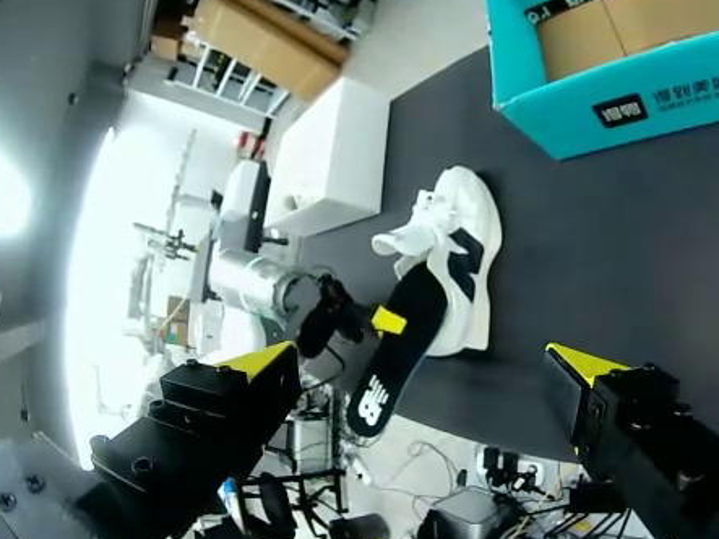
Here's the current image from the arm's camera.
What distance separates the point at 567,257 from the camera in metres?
Around 0.378 m.
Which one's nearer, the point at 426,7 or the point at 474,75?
The point at 474,75 is closer.
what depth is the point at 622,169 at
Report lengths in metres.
0.318 m.
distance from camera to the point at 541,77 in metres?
Close to 0.396 m.
